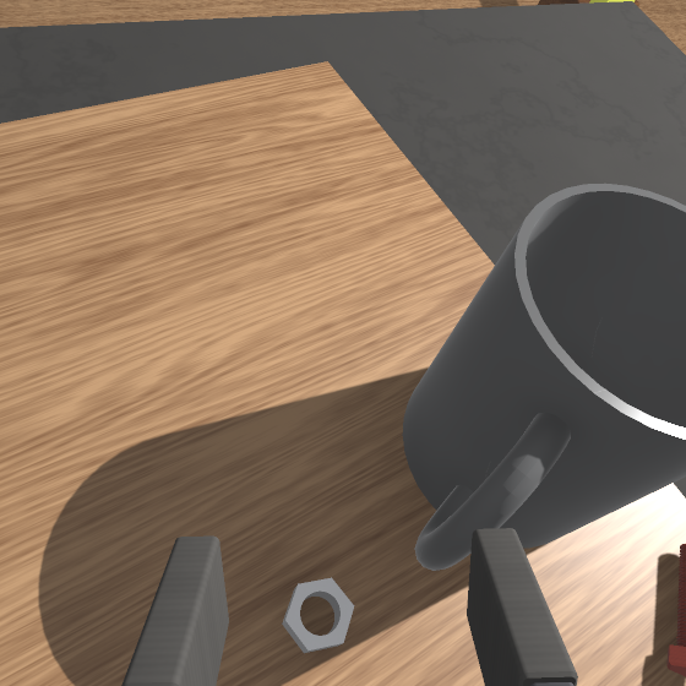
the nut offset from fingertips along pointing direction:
49 mm
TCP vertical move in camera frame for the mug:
up
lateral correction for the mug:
right
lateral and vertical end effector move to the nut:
1 mm left; 61 mm down
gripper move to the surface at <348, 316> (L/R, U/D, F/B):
3 mm right; 3 mm up; 152 mm forward
